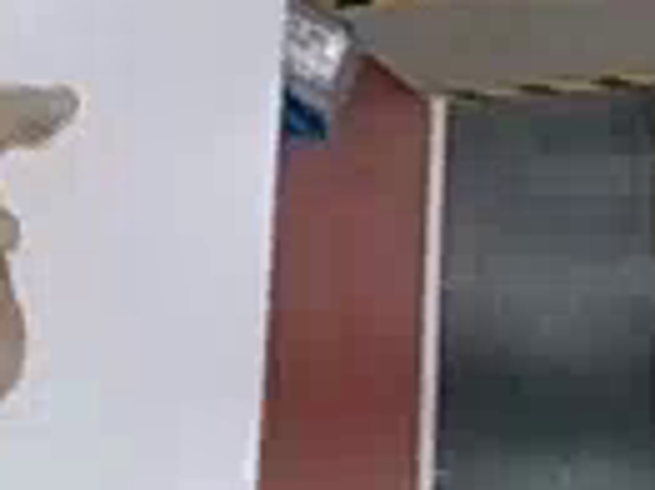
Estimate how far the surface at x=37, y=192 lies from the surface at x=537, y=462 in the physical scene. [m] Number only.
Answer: 3.874
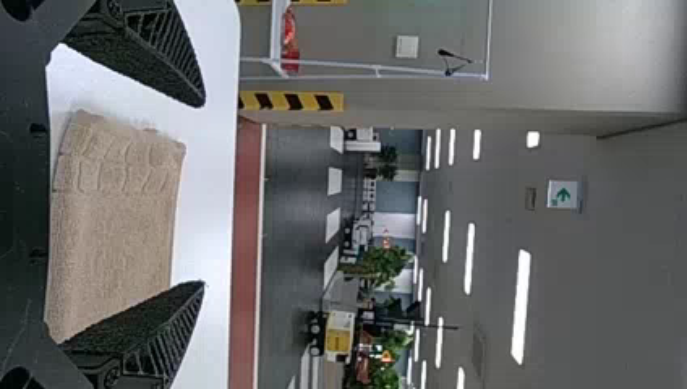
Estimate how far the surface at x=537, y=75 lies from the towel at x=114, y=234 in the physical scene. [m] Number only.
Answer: 2.174
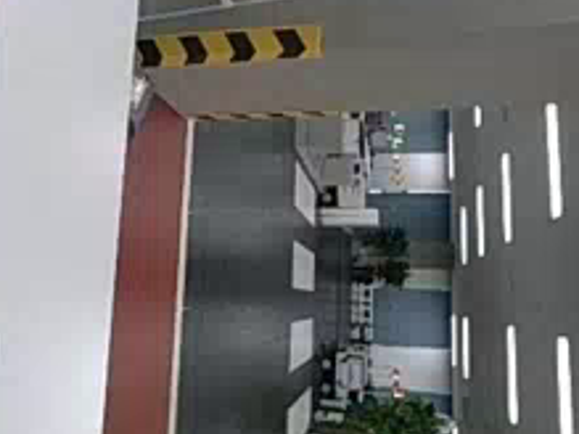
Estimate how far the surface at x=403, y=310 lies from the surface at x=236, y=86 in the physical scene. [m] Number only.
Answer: 10.713
